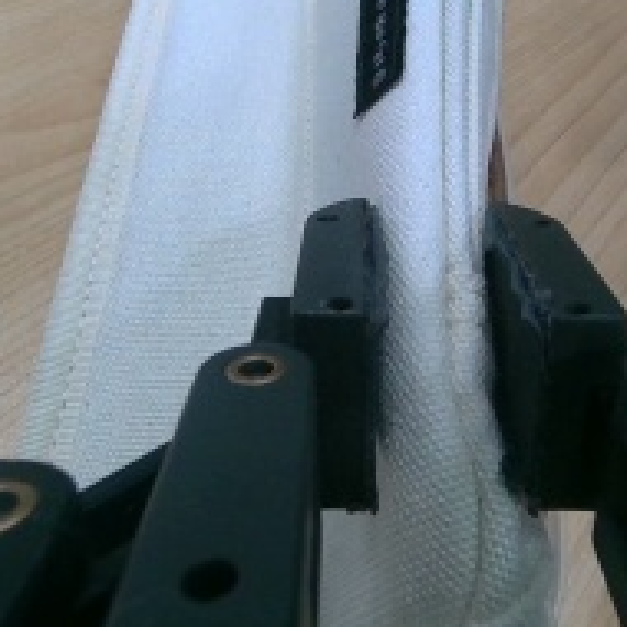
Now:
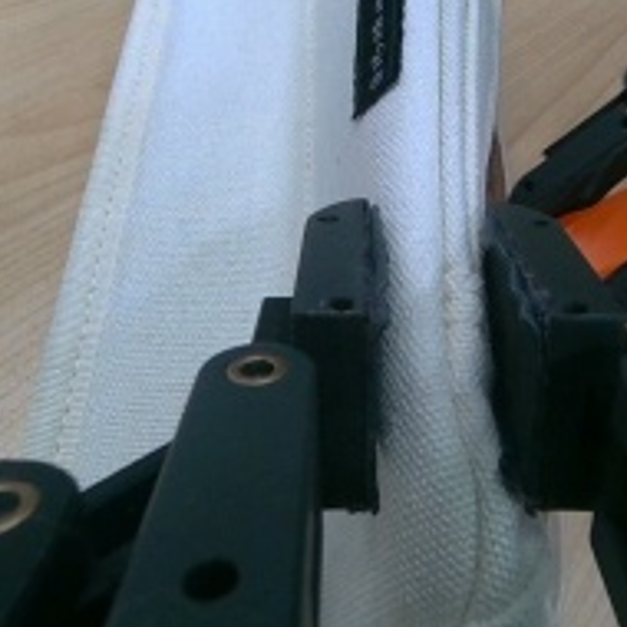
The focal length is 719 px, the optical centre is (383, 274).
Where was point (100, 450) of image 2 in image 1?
[99, 449]
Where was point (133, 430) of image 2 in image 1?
[132, 429]
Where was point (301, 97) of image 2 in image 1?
[304, 92]
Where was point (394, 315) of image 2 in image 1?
[397, 314]
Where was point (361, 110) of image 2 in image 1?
[363, 108]
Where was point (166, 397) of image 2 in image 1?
[168, 395]
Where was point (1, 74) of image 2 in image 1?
[1, 69]
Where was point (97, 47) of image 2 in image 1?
[98, 43]
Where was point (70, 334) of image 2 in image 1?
[71, 331]
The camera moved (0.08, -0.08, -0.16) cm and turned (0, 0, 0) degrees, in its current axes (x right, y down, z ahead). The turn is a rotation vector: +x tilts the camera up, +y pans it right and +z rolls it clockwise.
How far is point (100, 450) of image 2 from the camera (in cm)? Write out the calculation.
Match in image 1: (99, 449)
Lens distortion: small
Without the rotation = (99, 449) rotated by (0, 0, 0) degrees = (99, 449)
Parallax in x = 99 - 100 = -1 px, too small to triangulate
Estimated depth ~ 15.4 cm
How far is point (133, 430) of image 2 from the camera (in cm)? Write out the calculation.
Match in image 1: (132, 429)
Lens distortion: small
Without the rotation = (132, 429) rotated by (0, 0, 0) degrees = (132, 429)
Parallax in x = 132 - 133 = -1 px, too small to triangulate
Estimated depth ~ 15.8 cm
